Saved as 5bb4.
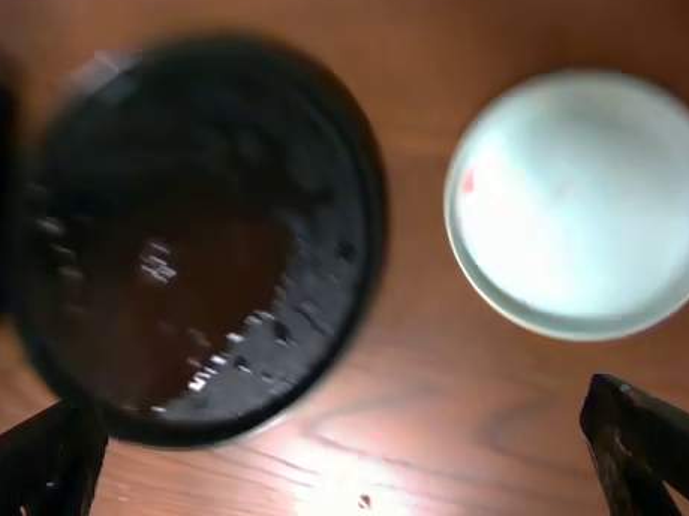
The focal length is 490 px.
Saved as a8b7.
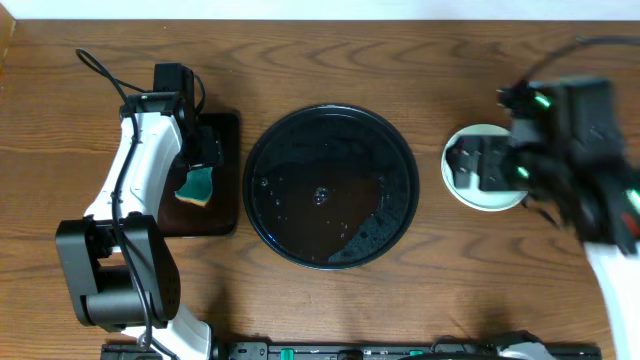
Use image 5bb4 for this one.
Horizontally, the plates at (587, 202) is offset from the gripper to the right.
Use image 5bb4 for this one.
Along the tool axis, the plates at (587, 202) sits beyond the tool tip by 0.271 m.
